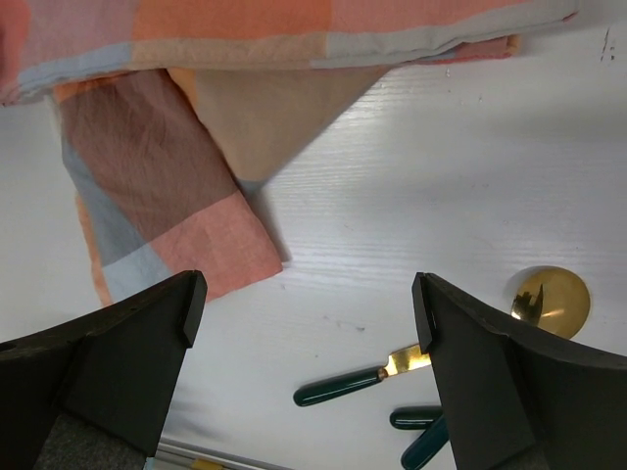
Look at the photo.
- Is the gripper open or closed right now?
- The gripper is open, with a wide gap between its two fingers.
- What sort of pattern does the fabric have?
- It has a pattern of large checks in several colours.
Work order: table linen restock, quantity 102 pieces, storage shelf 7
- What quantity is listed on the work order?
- 102 pieces
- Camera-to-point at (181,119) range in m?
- approx. 0.241 m
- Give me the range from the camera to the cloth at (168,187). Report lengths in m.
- approx. 0.248 m
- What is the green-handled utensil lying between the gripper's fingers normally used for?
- It looks like a table knife, normally used for cutting or spreading food.
